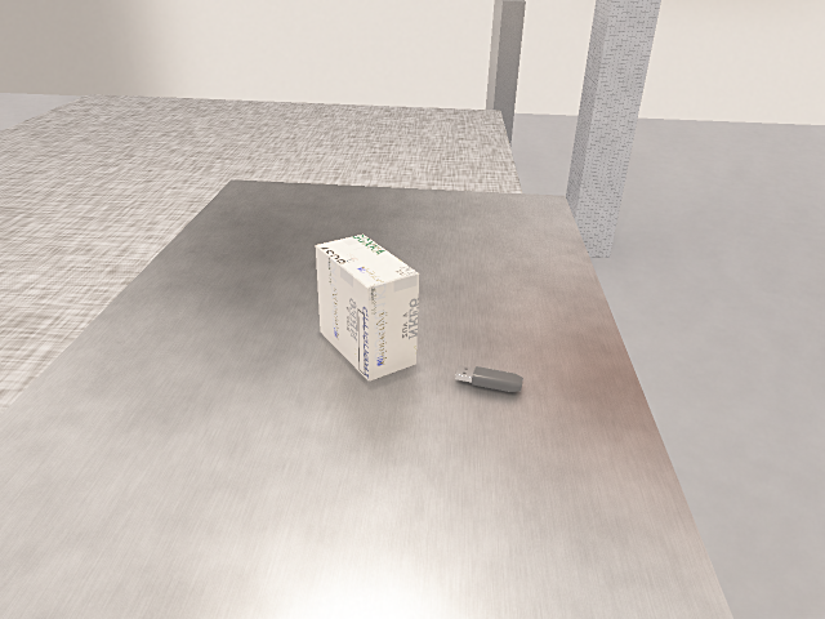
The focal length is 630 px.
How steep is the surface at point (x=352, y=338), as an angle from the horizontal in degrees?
90

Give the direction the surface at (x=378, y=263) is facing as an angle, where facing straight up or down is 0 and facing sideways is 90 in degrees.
0

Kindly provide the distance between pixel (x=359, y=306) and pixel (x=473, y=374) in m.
0.093

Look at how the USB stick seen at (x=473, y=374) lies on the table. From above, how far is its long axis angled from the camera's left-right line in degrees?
16

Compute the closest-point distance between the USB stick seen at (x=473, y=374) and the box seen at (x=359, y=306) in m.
0.032

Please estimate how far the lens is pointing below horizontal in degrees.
30

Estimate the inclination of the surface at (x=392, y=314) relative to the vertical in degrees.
0

